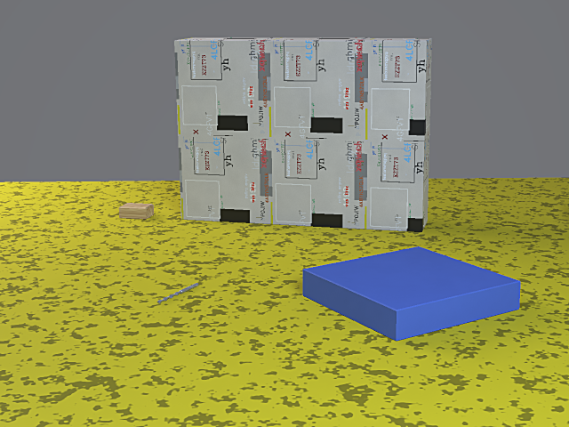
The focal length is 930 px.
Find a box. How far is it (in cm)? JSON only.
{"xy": [305, 131], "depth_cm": 100.4}
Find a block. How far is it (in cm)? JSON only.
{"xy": [136, 211], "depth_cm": 106.8}
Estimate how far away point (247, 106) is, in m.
1.014
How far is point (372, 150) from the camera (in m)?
0.990
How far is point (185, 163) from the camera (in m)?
1.048
